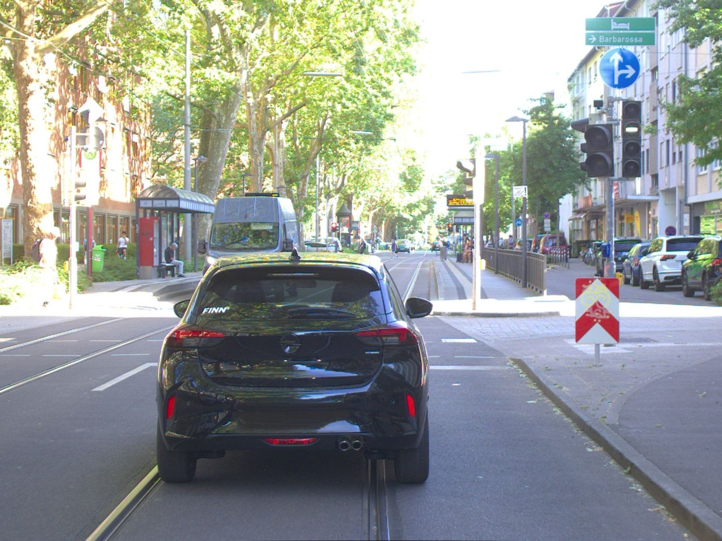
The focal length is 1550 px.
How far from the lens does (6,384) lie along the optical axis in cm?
1643

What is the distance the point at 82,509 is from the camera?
8855mm

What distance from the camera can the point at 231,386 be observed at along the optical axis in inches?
358

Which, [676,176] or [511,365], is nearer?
[511,365]

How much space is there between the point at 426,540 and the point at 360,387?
128 cm

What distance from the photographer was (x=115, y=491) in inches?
372

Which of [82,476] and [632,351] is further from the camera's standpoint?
[632,351]

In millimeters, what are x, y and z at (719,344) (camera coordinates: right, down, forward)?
(5216, 1070, 22473)

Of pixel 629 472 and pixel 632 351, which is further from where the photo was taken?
pixel 632 351

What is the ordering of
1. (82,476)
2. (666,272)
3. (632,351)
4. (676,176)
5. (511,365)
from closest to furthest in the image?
1. (82,476)
2. (511,365)
3. (632,351)
4. (666,272)
5. (676,176)

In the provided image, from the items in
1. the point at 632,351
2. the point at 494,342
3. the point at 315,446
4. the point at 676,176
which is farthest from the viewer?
the point at 676,176

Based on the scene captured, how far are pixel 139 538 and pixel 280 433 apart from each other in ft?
4.01

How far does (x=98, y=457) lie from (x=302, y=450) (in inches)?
91.2

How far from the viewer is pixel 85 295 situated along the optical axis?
3329cm

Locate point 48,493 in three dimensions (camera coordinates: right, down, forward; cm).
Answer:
(-189, 134, 935)

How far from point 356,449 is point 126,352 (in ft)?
41.0

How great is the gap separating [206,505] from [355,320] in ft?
4.56

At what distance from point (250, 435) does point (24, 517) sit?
1.32 m

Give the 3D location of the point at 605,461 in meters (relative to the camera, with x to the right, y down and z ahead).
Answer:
(1.72, 1.34, 10.86)

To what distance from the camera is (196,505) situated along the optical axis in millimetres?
9058

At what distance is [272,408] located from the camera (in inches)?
352

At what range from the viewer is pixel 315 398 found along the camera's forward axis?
900 cm

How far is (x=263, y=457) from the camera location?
8.99m
